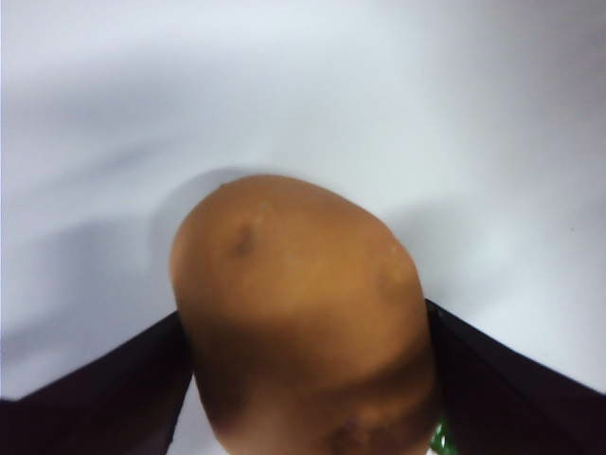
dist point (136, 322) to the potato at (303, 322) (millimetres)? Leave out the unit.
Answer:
79
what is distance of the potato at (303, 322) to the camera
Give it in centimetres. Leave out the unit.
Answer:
10.0
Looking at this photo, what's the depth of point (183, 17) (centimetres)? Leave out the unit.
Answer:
16.6
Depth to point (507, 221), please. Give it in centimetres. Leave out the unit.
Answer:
16.2
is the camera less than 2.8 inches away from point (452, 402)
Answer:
no
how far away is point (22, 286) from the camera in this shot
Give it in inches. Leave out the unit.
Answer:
5.8
